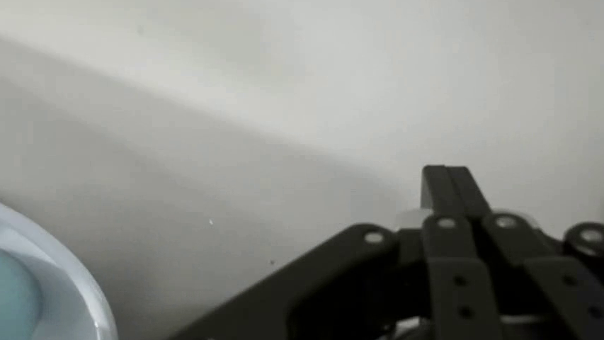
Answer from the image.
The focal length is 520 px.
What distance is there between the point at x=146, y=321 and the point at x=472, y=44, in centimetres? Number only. 18.6
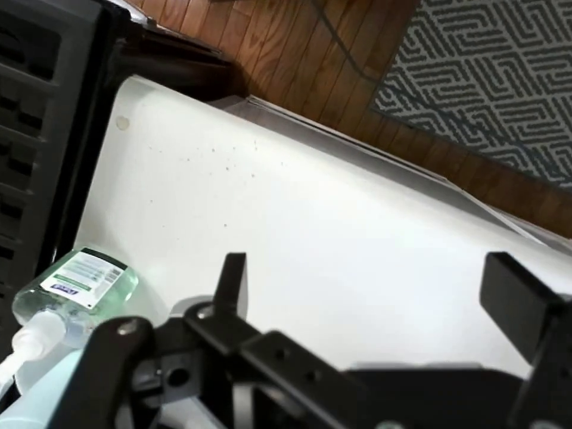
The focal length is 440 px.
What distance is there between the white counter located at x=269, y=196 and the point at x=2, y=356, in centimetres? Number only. 32.3
